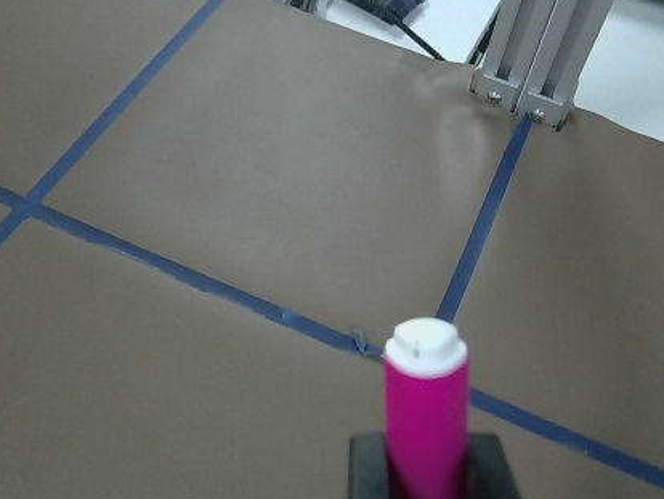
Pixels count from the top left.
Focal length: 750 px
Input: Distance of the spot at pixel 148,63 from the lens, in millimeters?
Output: 513 millimeters from the camera.
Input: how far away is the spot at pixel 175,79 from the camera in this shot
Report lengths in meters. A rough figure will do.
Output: Estimated at 0.51 meters.
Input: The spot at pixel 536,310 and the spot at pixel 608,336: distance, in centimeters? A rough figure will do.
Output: About 4 centimeters.
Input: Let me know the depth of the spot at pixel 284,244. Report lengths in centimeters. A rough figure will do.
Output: The camera is 44 centimeters from the spot at pixel 284,244.
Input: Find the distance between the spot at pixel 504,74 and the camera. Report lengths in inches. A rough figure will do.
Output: Looks like 19 inches.
